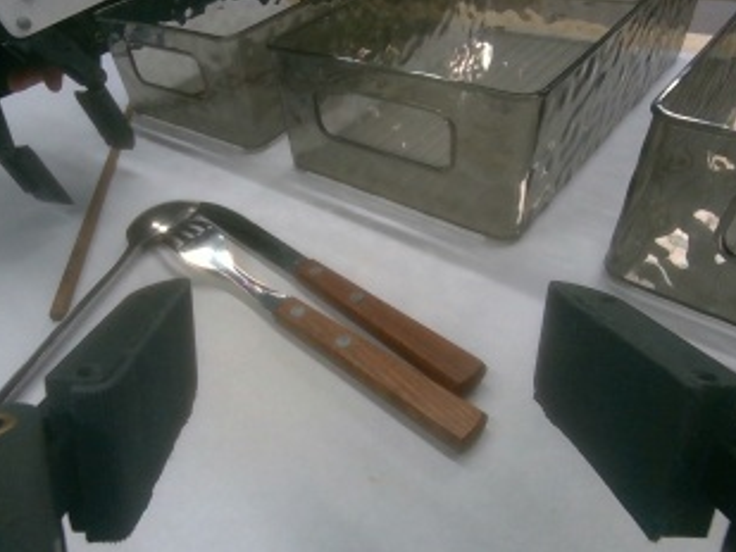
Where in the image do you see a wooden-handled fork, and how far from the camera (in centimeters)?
(375, 377), 19.6 centimeters

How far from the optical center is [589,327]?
89 millimetres

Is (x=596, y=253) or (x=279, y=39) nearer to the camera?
(x=596, y=253)

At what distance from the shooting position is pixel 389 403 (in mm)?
198

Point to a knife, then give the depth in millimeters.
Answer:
(387, 322), 215 millimeters

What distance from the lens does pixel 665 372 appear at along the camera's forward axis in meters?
0.074

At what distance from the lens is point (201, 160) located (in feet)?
1.121

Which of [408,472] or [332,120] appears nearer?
[408,472]

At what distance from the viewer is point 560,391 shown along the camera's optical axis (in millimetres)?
98

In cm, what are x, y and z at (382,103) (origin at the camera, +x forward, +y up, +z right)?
(25.5, 8.5, 0.6)

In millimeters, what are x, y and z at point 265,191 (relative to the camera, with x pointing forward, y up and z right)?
(309, 51, -62)

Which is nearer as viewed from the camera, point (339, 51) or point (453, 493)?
point (453, 493)

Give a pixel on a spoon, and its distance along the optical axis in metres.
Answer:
(153, 229), 0.285 metres

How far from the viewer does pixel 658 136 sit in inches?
7.43

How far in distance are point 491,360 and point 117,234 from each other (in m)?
0.218

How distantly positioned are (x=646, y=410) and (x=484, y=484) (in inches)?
4.30

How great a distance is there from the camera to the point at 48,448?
6.1 cm

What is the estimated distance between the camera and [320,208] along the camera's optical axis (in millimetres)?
292

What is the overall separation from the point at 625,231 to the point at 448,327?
80mm

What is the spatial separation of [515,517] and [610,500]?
1.20 inches
